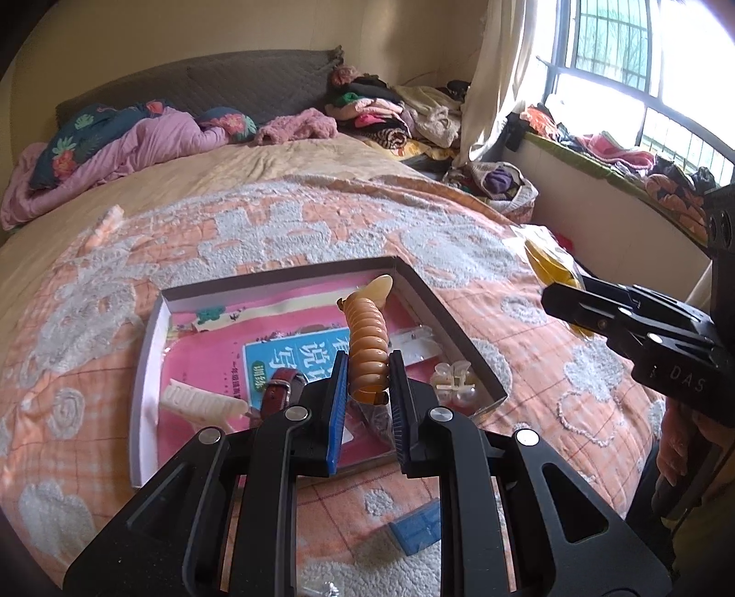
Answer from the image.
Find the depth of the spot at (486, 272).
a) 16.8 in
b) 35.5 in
a)
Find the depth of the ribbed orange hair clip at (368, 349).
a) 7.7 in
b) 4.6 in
b)
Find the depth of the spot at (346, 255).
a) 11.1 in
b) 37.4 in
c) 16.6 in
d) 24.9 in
c)
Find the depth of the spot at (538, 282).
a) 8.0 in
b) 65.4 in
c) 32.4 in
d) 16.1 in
d)
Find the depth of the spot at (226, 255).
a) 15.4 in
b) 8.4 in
a)
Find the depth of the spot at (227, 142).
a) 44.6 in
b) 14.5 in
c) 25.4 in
a)
